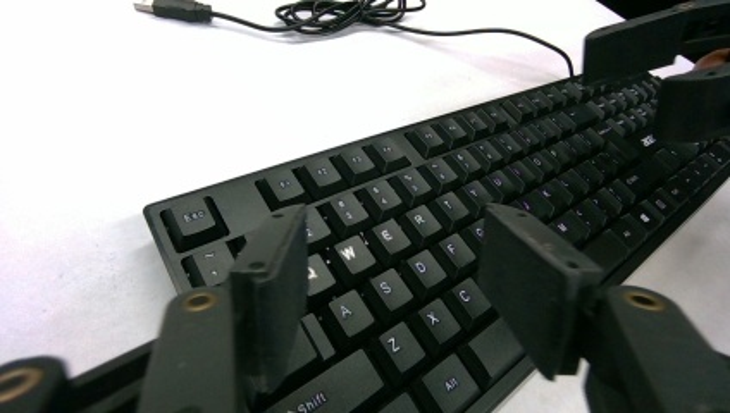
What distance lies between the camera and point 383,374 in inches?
5.04

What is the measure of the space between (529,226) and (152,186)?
156 mm

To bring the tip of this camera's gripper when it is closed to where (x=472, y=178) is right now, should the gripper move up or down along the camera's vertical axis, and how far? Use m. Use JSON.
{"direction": "up", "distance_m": 0.023}

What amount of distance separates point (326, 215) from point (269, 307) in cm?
9.0

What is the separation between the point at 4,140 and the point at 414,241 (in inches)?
7.21

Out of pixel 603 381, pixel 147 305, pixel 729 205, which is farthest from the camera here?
pixel 729 205

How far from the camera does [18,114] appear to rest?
170 millimetres

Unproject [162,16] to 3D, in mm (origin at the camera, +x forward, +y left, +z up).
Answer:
(241, 131, 124)

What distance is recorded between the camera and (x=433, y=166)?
188mm

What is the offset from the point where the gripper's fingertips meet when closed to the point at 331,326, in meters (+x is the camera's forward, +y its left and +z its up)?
(0.018, 0.021, -0.035)

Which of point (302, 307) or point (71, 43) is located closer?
point (302, 307)

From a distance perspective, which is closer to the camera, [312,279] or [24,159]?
[312,279]

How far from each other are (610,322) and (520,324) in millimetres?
24

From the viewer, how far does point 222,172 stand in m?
0.18

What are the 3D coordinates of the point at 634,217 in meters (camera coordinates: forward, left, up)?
(0.211, -0.153, -0.006)

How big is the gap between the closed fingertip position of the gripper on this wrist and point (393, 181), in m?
0.07

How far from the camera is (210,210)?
14.7 cm

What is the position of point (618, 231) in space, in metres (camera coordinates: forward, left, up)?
(0.201, -0.137, -0.013)

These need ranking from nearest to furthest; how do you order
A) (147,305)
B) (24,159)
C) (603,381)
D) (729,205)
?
(603,381)
(147,305)
(24,159)
(729,205)

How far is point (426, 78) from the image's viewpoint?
0.914ft

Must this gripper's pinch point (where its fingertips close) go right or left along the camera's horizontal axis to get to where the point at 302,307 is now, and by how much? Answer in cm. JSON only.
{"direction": "left", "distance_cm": 2.6}

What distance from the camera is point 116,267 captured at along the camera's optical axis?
142mm

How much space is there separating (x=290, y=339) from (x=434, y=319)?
0.07 metres

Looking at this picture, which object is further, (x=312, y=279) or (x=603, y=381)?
(x=312, y=279)

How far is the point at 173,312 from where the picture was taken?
0.212 feet

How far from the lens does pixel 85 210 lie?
152 millimetres

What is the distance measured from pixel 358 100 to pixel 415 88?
0.05 m
